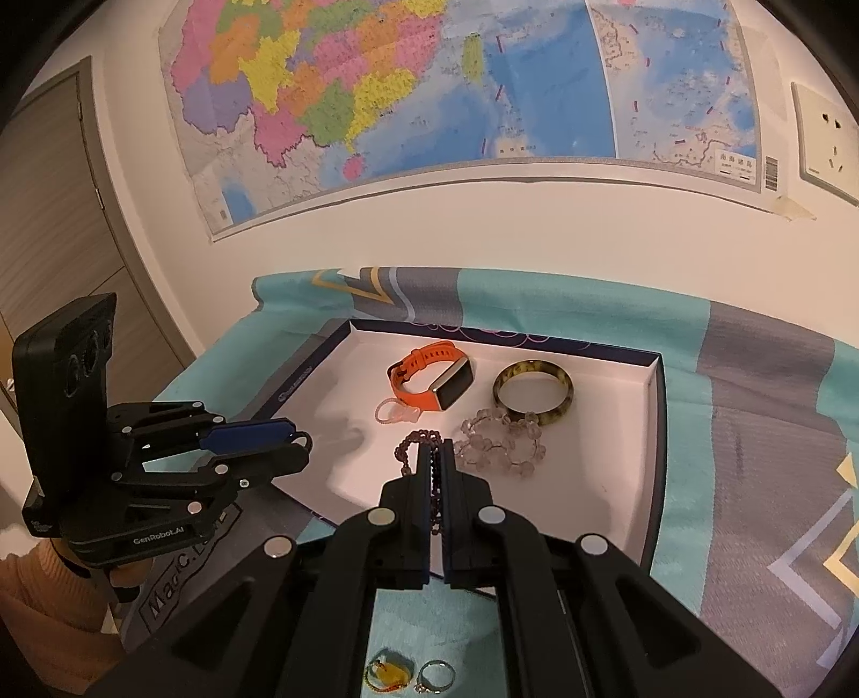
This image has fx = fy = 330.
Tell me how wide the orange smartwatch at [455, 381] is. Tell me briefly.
I'd put it at 62 mm.

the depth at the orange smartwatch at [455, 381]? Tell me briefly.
248 mm.

